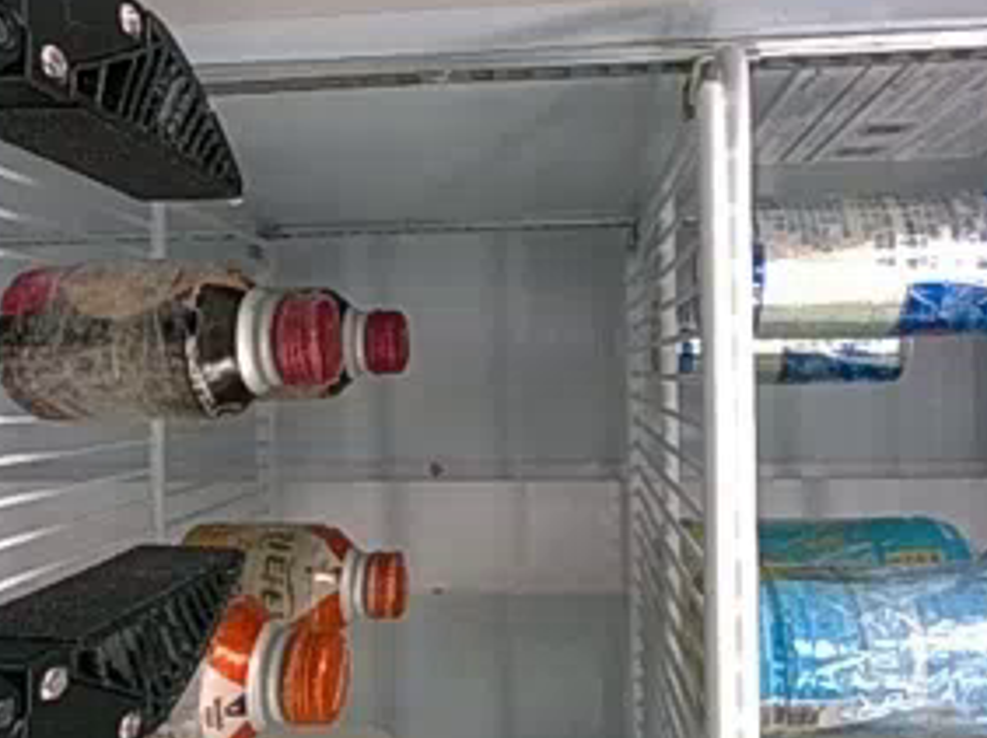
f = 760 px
[request] If I'm setting the red cap seen at (x=306, y=327) down, will it need more room than the red-capped bottle seen at (x=134, y=337)?
A) yes
B) no
[reply] B
[request] To drag the red-capped bottle seen at (x=134, y=337) toward the centre of the photo, which way should it be pulled, left or right?
A) left
B) right
[reply] B
[request] If the gripper were directly over the red-capped bottle seen at (x=134, y=337) but should be over the red cap seen at (x=306, y=327), which way should it shift to correct the error, right or left?
A) right
B) left
[reply] A
[request] For a close-range photo scan at the same distance, which of the red-capped bottle seen at (x=134, y=337) or the red cap seen at (x=306, y=327) would take fewer shots to cover completely?
A) the red cap
B) the red-capped bottle
[reply] A
